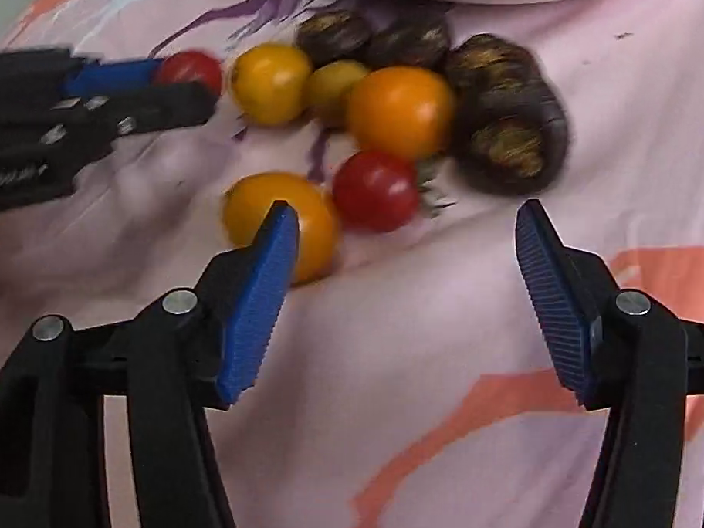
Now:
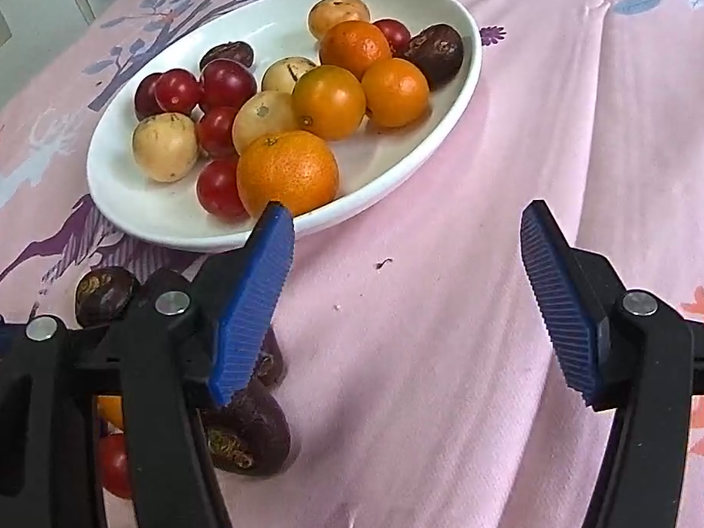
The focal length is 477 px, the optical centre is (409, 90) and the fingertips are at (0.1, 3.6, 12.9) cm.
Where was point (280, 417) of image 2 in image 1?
[572, 125]
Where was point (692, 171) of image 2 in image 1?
out of view
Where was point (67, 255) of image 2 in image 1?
[262, 16]
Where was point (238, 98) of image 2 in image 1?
out of view
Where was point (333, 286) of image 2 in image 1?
[581, 45]
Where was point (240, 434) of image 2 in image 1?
[541, 131]
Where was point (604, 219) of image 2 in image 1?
out of view
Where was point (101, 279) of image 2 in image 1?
[338, 16]
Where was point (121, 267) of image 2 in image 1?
[355, 14]
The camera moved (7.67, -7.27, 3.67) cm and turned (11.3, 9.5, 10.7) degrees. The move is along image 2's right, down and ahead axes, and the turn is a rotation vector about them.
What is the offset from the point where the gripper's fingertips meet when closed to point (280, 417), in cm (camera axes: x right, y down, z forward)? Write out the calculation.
In image 1: (572, 125)
Lens distortion: too large to triangulate
Depth by eye ≈ 12.8 cm
Right of the camera ≈ -4.3 cm
Down from the camera ≈ 11.0 cm
From the fingertips = (right, down, depth) − fingertips = (-4.3, 11.0, 12.8) − (0.1, 3.6, 12.9) = (-4.4, 7.4, -0.1) cm
If I closed now, would that point be between the fingertips? no
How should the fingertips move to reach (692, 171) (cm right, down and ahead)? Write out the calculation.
In image 1: out of view, so can't triangulate
Depth by eye ≈ 18.3 cm
Right of the camera ≈ 12.6 cm
Down from the camera ≈ 3.6 cm
From the fingertips = (right, down, depth) − fingertips = (12.6, 3.6, 18.3) − (0.1, 3.6, 12.9) = (12.5, 0.0, 5.4) cm
If I closed now, would that point be between the fingertips? no
